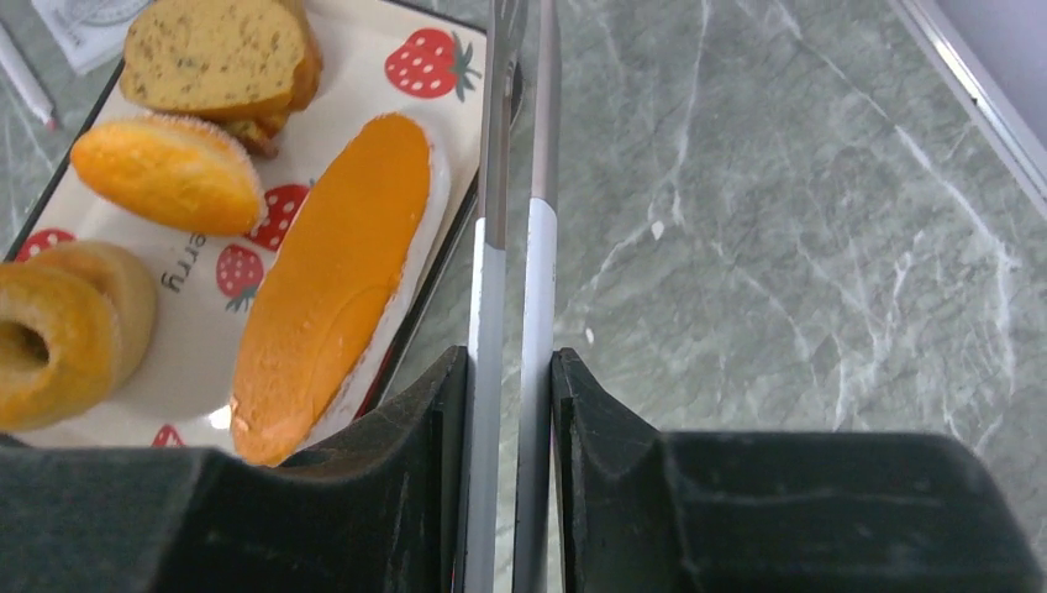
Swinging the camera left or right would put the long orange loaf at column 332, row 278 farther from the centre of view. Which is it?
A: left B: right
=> B: right
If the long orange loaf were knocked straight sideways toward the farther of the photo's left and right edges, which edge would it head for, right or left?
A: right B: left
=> A: right
